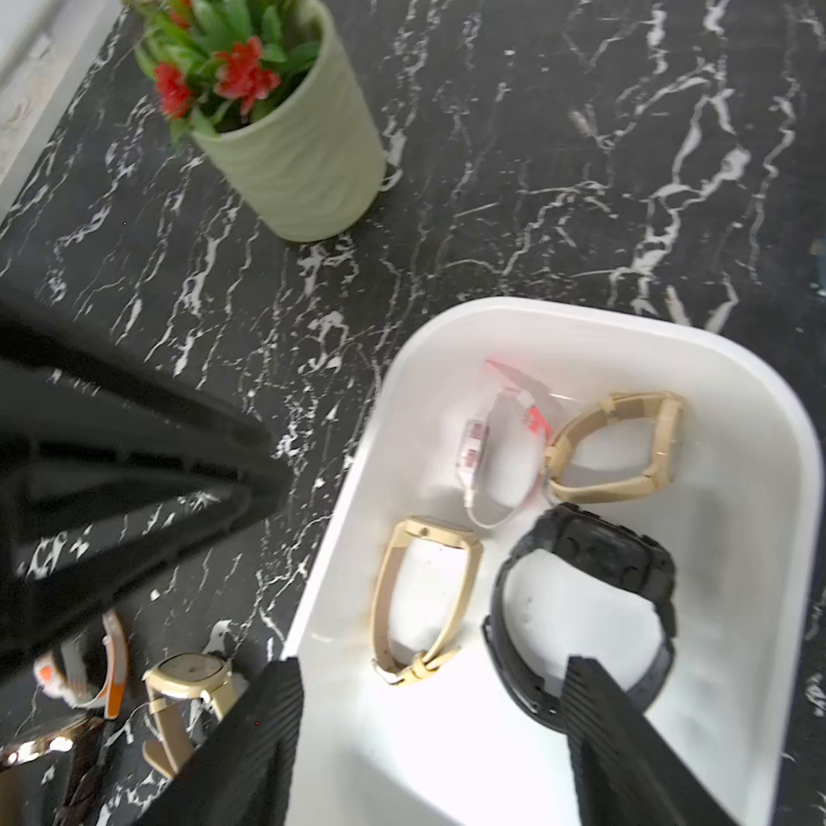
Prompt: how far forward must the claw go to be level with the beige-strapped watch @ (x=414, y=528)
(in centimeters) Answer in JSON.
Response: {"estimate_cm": 11.3}

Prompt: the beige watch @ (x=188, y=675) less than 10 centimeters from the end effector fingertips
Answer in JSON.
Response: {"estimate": false}

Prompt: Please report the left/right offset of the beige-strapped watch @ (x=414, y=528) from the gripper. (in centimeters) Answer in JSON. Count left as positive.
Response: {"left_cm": 1.6}

